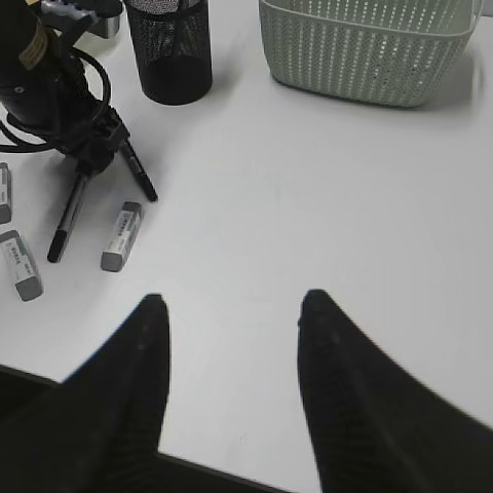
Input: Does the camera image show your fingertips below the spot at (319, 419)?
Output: no
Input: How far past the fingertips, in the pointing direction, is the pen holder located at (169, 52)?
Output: 395 millimeters
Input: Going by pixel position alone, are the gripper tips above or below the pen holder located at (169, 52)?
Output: below
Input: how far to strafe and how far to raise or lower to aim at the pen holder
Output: left: 54 millimeters, up: 27 millimeters
